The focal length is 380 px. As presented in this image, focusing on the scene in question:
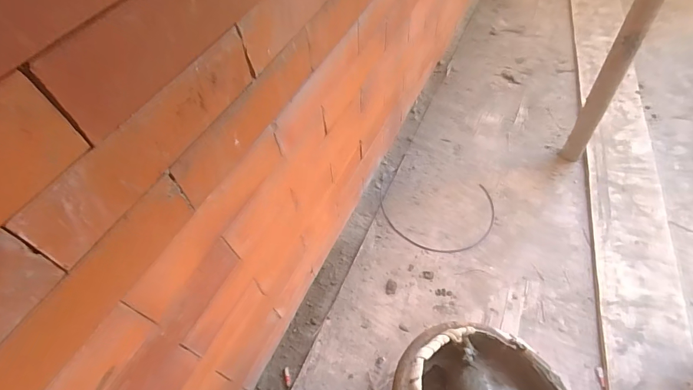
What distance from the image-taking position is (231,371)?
1.873 feet

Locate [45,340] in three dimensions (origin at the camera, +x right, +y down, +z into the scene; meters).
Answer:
(-0.213, 0.103, 0.272)

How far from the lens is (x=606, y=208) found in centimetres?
83.0

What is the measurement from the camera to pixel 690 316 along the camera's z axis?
0.705m

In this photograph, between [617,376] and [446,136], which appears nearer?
[617,376]

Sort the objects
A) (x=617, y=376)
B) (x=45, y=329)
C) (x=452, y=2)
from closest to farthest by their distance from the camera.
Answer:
(x=45, y=329) < (x=617, y=376) < (x=452, y=2)

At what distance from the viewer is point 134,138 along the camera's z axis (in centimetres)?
28.2

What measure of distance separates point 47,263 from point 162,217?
93 millimetres

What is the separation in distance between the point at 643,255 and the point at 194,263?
833mm

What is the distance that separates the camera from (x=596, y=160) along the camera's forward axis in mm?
897

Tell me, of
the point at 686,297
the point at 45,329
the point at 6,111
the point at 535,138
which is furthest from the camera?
the point at 535,138

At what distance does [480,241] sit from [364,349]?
32.8 cm

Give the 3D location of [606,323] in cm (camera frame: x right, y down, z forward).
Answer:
(46.8, 23.2, 69.2)

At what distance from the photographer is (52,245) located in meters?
0.252

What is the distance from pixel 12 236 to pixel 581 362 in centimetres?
80.2

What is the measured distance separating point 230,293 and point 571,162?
826 mm

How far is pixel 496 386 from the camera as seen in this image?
0.527m

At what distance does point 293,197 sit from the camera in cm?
56.7

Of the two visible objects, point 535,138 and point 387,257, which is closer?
point 387,257

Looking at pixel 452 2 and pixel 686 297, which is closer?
pixel 686 297

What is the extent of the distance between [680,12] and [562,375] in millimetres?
1249

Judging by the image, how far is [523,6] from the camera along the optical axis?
1279mm

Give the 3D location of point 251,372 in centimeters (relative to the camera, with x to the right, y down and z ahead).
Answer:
(-16.2, 30.4, 65.7)
